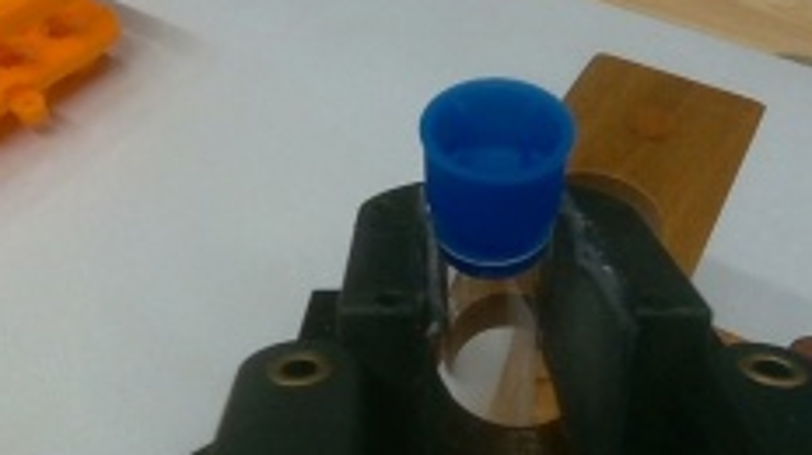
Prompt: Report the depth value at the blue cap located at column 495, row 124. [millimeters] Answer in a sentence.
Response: The blue cap located at column 495, row 124 is at a depth of 73 millimeters.

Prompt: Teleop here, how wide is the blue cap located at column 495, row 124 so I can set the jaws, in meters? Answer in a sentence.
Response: The estimated width of the blue cap located at column 495, row 124 is 0.012 meters.

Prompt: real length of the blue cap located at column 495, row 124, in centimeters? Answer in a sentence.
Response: Taking its longest dimension, the blue cap located at column 495, row 124 measures about 2.0 centimeters.

